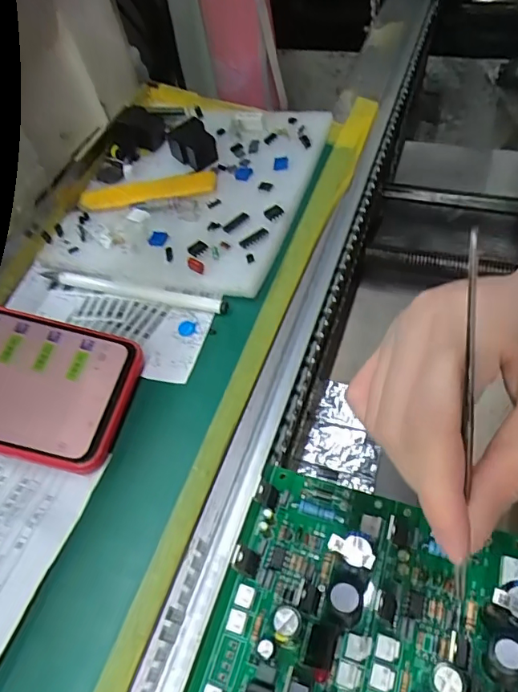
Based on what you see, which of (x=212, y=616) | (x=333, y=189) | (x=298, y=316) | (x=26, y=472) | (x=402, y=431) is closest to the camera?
(x=402, y=431)

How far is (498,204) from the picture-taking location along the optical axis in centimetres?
44.0

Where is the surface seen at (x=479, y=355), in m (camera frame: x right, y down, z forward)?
(0.063, 0.003, 0.145)

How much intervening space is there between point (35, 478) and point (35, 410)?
1.33 inches

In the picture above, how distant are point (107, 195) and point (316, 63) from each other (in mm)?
392

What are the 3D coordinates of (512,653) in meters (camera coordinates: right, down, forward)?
(0.090, 0.109, 0.180)

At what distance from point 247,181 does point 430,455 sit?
0.867 feet

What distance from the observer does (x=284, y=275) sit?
1.004 feet

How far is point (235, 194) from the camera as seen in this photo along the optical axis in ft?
1.147

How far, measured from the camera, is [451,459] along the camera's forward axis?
0.144 m

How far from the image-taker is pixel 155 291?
1.024ft

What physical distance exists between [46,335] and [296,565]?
0.580 ft

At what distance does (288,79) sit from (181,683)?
0.638 metres

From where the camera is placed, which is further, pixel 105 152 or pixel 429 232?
pixel 429 232

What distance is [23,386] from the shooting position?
26.2 centimetres

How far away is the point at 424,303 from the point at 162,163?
11.08 inches

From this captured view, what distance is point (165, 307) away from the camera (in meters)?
0.309

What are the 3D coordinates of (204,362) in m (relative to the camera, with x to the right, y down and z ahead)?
(-0.031, 0.009, 0.285)

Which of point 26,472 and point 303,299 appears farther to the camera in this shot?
point 303,299

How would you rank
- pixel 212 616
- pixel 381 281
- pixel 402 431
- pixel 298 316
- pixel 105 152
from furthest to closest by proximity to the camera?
1. pixel 381 281
2. pixel 105 152
3. pixel 298 316
4. pixel 212 616
5. pixel 402 431

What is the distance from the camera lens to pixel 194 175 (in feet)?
1.178

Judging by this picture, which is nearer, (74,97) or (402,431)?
(402,431)

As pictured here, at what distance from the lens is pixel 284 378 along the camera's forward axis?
278 mm
